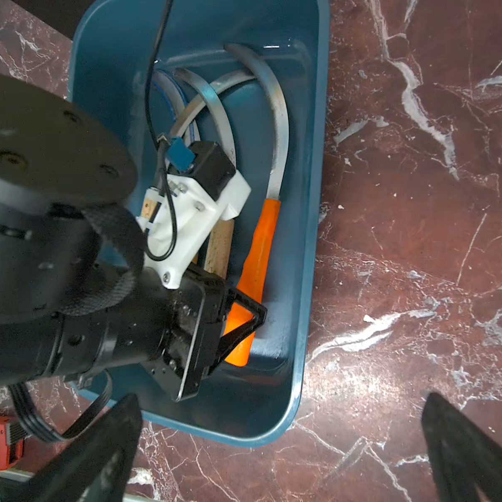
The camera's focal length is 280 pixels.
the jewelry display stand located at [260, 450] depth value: jewelry display stand not visible
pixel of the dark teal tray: [308, 260]
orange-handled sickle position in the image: [260, 252]
